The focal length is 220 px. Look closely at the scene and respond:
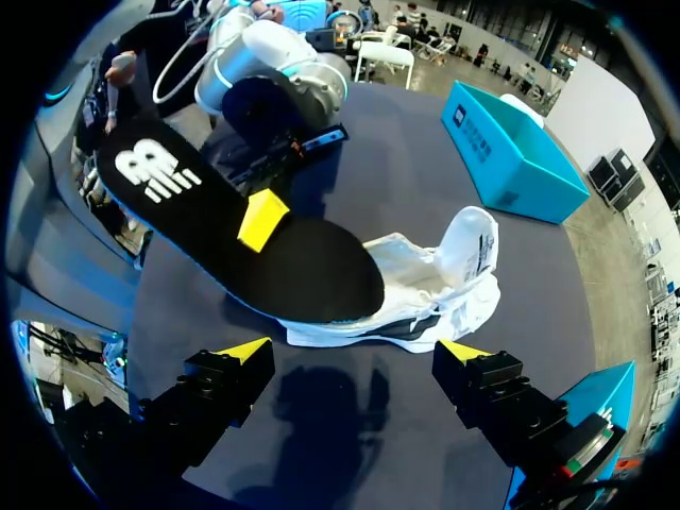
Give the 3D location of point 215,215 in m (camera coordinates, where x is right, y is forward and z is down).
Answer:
(-0.087, 0.118, -0.029)

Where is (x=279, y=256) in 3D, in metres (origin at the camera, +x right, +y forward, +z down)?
(-0.055, 0.159, -0.003)

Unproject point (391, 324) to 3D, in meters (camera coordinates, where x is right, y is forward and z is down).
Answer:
(0.035, 0.208, 0.061)

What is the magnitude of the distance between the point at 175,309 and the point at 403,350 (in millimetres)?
329

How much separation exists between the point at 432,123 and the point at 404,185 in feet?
1.018

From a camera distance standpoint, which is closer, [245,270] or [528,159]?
[245,270]

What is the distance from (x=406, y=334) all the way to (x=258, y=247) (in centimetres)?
16.7

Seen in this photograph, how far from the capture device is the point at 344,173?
0.385 metres

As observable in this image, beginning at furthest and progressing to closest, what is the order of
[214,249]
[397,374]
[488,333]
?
[488,333] → [397,374] → [214,249]

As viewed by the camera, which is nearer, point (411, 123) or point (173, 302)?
point (173, 302)

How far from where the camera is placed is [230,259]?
0.127 meters

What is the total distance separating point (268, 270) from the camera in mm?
151

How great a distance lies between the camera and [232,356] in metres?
0.073

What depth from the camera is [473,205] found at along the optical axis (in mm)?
388

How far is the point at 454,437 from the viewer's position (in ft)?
0.693

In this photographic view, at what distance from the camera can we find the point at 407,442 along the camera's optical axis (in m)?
0.209

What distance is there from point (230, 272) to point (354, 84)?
2.609ft

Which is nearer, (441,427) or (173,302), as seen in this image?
(441,427)

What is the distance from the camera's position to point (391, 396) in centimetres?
23.6

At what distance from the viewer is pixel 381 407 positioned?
0.230 meters

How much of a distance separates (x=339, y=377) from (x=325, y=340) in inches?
1.96

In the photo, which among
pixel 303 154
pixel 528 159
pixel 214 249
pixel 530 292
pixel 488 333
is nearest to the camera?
pixel 214 249

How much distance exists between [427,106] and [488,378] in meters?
0.773
